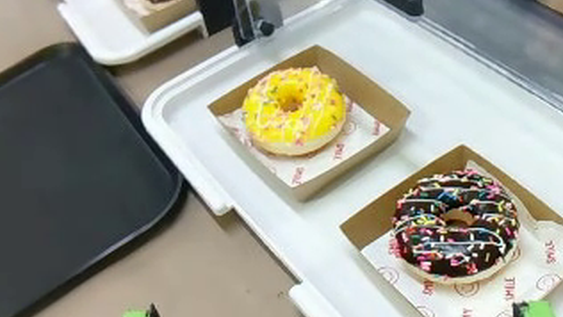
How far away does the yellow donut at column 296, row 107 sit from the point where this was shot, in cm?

approximately 57.7 centimetres

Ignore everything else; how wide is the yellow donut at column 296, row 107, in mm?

approximately 90 millimetres

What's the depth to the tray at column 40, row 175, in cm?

approximately 57.5 centimetres

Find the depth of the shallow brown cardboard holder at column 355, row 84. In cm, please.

approximately 60.3 centimetres

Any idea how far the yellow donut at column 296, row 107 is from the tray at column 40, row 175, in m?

approximately 0.269 metres

